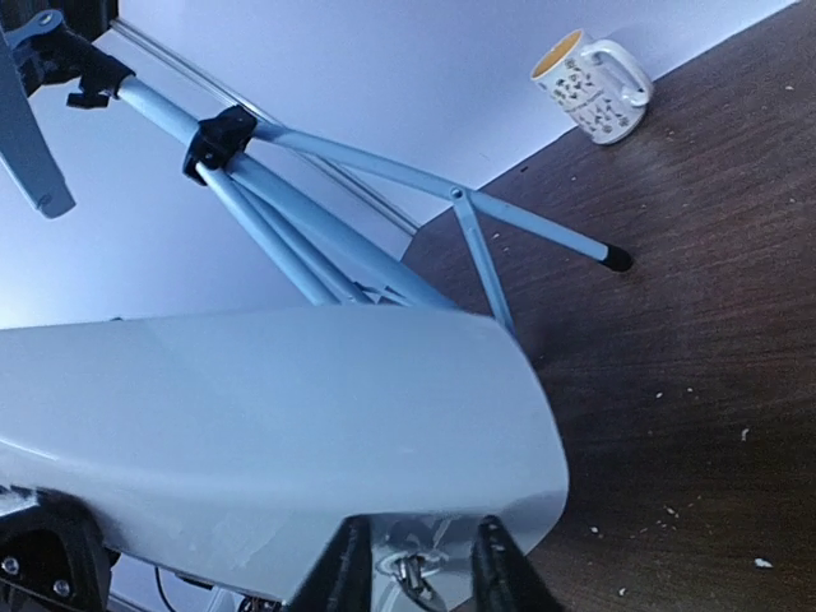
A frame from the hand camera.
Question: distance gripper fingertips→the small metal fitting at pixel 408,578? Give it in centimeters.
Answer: 2.0 centimeters

